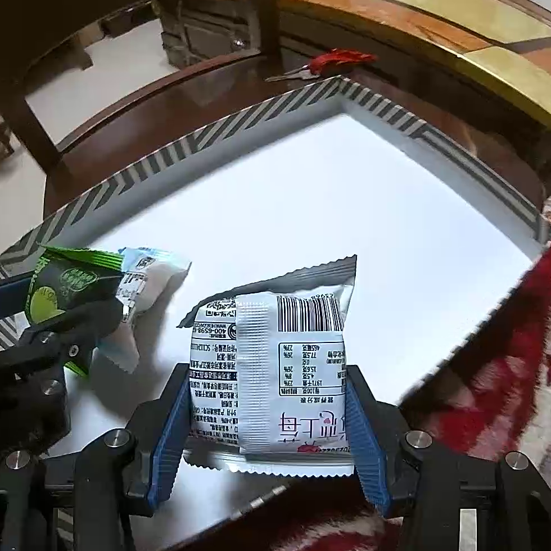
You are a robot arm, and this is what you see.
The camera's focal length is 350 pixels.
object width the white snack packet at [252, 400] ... 4.8 cm
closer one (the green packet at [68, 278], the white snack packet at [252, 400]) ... the white snack packet
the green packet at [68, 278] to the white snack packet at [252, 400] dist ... 9.9 cm
